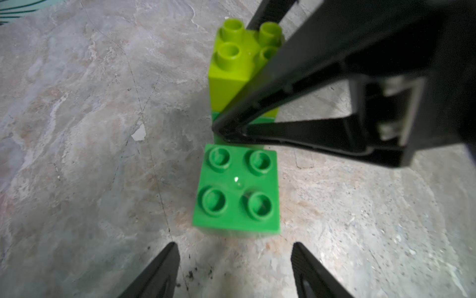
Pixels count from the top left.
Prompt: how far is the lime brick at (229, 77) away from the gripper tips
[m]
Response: 0.083

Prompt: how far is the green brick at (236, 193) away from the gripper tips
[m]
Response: 0.051

